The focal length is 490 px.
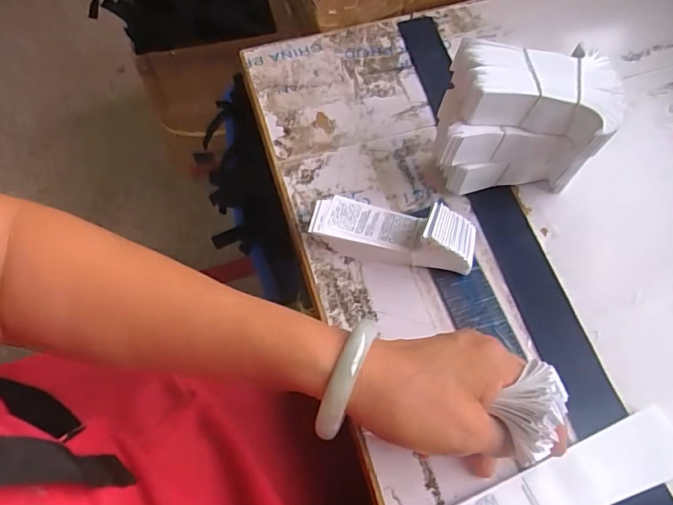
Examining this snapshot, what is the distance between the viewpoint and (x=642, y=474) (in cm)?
30.7

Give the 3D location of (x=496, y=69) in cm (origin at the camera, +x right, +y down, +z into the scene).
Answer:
(11.2, -12.9, 34.7)

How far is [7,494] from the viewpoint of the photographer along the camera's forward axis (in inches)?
9.34

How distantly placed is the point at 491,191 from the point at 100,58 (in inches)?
58.69

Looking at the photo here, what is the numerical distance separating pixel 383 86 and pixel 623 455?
1.190 feet

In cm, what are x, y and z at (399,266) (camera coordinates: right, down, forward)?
(4.9, 1.1, 38.6)

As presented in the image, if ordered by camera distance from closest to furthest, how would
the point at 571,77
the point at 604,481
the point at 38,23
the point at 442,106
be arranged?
the point at 604,481 < the point at 571,77 < the point at 442,106 < the point at 38,23

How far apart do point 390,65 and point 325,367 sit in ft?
1.14

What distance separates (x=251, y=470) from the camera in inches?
13.68

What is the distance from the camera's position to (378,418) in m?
0.26

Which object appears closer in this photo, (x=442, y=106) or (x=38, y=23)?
(x=442, y=106)

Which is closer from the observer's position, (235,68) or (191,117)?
(235,68)

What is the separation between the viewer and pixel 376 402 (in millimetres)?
254

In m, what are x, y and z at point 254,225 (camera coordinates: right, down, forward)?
(-0.154, -0.050, 0.928)

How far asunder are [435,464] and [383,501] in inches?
1.61

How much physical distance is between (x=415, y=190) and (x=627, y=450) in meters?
0.24

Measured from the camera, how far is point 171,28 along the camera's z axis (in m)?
1.04

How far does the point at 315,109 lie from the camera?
46.5 cm

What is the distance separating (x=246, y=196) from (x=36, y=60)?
45.14 inches

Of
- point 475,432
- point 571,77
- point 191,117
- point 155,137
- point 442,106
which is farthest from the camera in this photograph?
point 155,137

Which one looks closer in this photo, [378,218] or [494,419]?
[494,419]

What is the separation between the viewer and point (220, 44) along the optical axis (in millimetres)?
1003

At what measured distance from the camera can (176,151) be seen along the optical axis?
1.34 m
